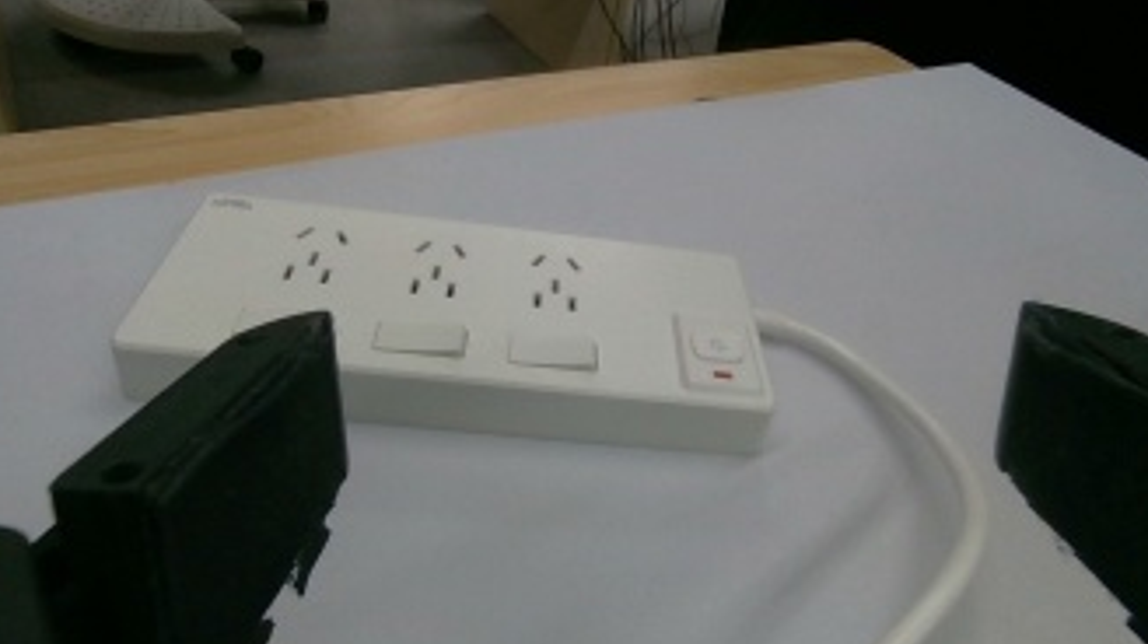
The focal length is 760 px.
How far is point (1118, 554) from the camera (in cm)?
7.7
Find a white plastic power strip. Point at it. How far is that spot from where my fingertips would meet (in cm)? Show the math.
Where the fingertips would meet: pixel (657, 348), depth: about 11.4 cm
White plastic power strip: pixel (526, 334), depth: about 26.2 cm
Ahead = object depth - fingertip depth = 26.2 - 11.4 = 14.8 cm
Right of the fingertips: about -3.2 cm
Down from the fingertips: about 0.5 cm
Straight-line distance = sqrt(ahead^2 + right^2 + down^2) = sqrt(14.8^2 + (-3.2)^2 + 0.5^2) = 15.2 cm
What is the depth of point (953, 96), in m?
0.569
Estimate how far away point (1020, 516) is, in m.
0.270
